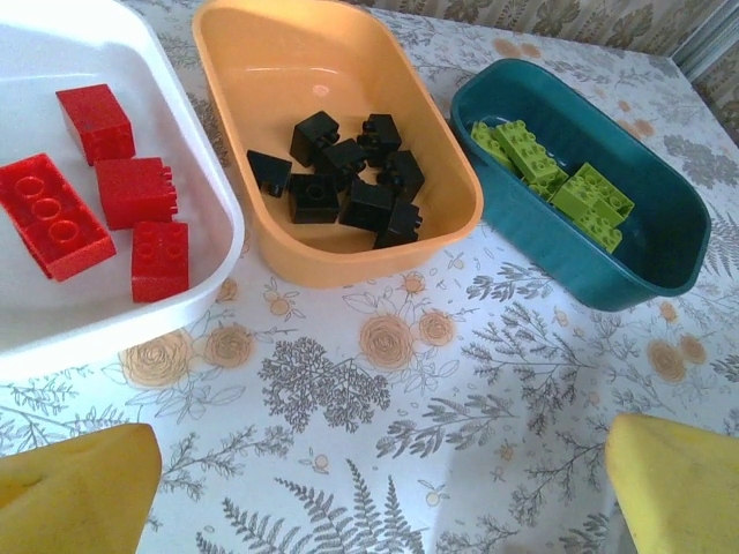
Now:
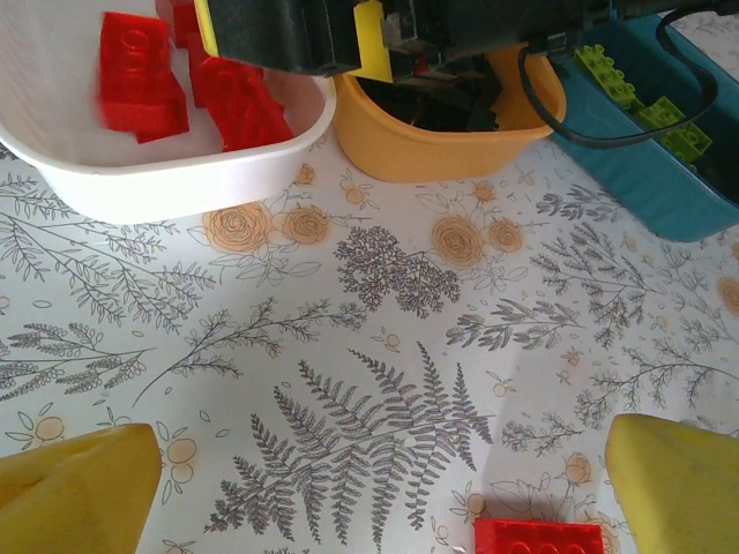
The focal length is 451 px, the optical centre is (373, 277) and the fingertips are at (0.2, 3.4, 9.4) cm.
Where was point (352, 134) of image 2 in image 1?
[271, 250]
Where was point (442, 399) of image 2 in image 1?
[374, 519]
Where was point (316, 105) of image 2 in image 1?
[226, 237]
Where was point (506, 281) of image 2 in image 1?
[437, 377]
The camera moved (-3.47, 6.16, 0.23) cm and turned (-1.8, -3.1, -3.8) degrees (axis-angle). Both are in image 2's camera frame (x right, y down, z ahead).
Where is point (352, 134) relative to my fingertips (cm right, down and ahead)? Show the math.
In image 1: (271, 250)
Lens distortion: small
With the camera's turn undone = (271, 250) rotated by (1.8, 3.1, 3.8) degrees = (299, 230)
Shift in y = 230 - 134 = 96 px
Pixels from centre = 230 - 277 = -47 px
Depth = (focal length · move down - pixels from centre · move ahead) / shift = (451 · 6.16 - (-47) · 0.23) / 96 = (2778.16 - (-10.81)) / 96 = 2788.97 / 96 = 29.1 cm
Right of the camera = (x - centre x) · depth / focal length = (352 - 373) · 29.1 / 451 = -1.4 cm
Down from the camera = (y - centre y) · depth / focal length = (134 - 277) · 29.1 / 451 = -9.2 cm
Offset = (right, down, depth) - fingertips = (-1.4, -9.2, 29.1) - (0.2, 3.4, 9.4) = (-1.6, -12.6, 19.7) cm
Is that point where the fingertips would close? no
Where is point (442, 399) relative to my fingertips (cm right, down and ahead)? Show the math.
In image 1: (374, 519)
Lens distortion: small
With the camera's turn undone = (374, 519) rotated by (1.8, 3.1, 3.8) degrees = (383, 502)
Shift in y = 502 - 399 = 103 px
Pixels from centre = 502 - 277 = 225 px
Depth = (focal length · move down - pixels from centre · move ahead) / shift = (451 · 6.16 - 225 · 0.23) / 103 = (2778.16 - 51.75) / 103 = 2726.41 / 103 = 26.5 cm
Right of the camera = (x - centre x) · depth / focal length = (442 - 373) · 26.5 / 451 = 4.1 cm
Down from the camera = (y - centre y) · depth / focal length = (399 - 277) · 26.5 / 451 = 7.2 cm
Offset = (right, down, depth) - fingertips = (4.1, 7.2, 26.5) - (0.2, 3.4, 9.4) = (3.9, 3.8, 17.1) cm
Is that point where the fingertips would close? no
